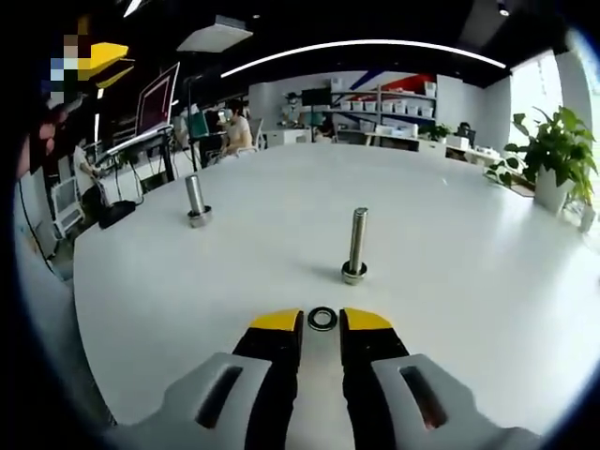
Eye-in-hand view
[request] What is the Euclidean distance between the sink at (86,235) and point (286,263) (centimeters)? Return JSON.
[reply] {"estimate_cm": null}
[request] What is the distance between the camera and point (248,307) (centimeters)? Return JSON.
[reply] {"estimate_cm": 13.0}
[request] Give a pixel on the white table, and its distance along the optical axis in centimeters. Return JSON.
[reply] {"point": [450, 281], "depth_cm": 14.2}
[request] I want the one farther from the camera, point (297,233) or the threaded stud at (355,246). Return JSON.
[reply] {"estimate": "point (297,233)"}
